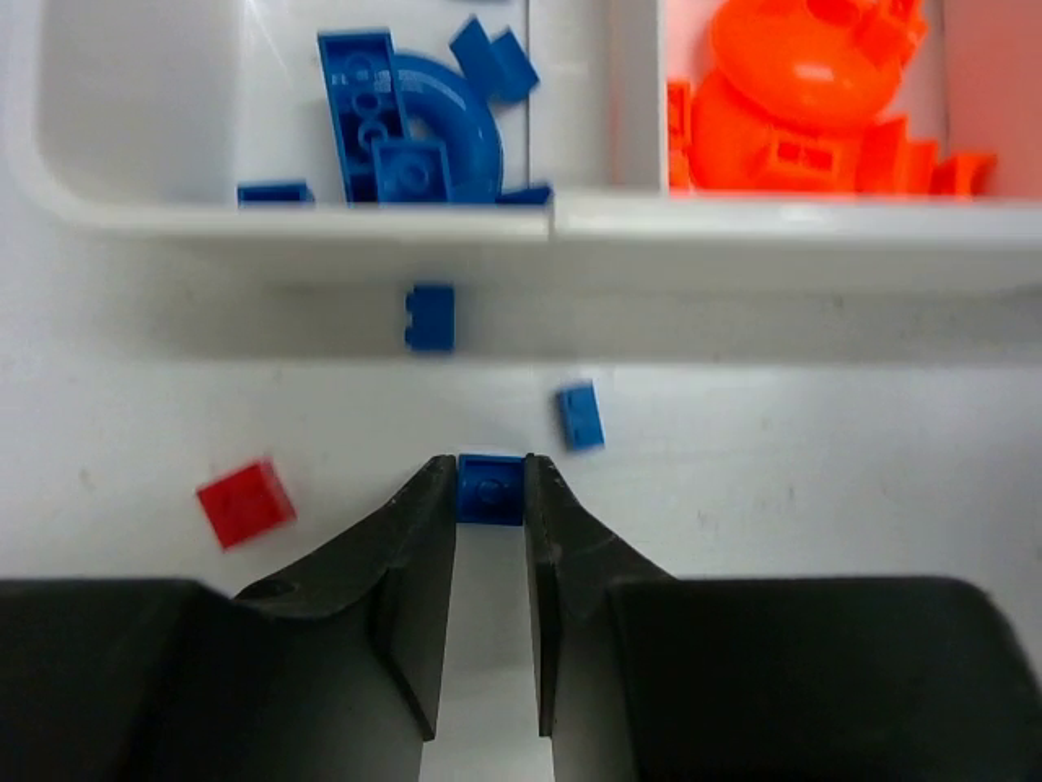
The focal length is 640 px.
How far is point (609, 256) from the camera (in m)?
0.112
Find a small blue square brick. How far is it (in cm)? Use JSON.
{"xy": [490, 489], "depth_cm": 14.5}
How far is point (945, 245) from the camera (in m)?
0.101
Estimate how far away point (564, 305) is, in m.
0.157
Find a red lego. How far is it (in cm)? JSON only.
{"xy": [245, 504], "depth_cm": 14.5}
